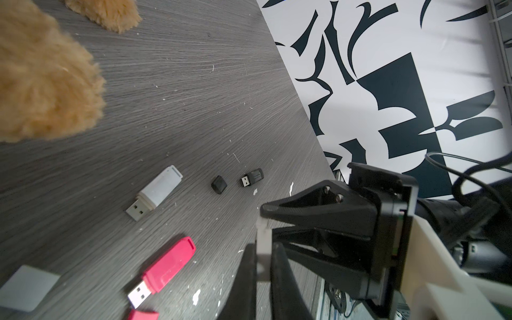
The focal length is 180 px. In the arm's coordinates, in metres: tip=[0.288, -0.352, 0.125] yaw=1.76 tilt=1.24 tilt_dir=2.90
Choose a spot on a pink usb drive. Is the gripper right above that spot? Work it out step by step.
Pink usb drive: pixel (164, 269)
Where the gripper would land: (169, 262)
Gap right in the image: about -0.003 m
Gap up in the image: about -0.005 m
Image right, in the arm's axes = (cos(yaw), sin(yaw)) = (cos(1.76), sin(1.76)) = (-0.188, 0.982)
Image up, in the arm's axes = (-sin(yaw), cos(yaw)) = (-0.982, -0.188)
Move = gap right * image right + gap up * image up = -0.003 * (-0.188, 0.982) + (-0.005) * (-0.982, -0.188) = (0.005, -0.002) m
Target = tip + move = (0.288, -0.352) + (0.005, -0.002) = (0.293, -0.354) m
Length of the move = sqrt(0.005^2 + (-0.002)^2) = 0.005 m
Lined up (within 0.02 m)? 0.005 < 0.02, so yes
